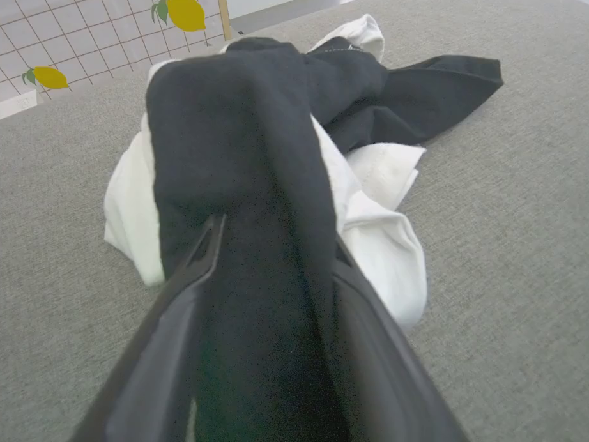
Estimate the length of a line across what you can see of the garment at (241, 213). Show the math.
Real size ≈ 13.9 cm
Edge pixels: (115, 170), (424, 277)
Size in pixels = √((424 - 115)² + (277 - 170)²) = 327 px
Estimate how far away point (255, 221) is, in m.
0.098
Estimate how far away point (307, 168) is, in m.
0.095
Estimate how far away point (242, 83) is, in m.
0.107
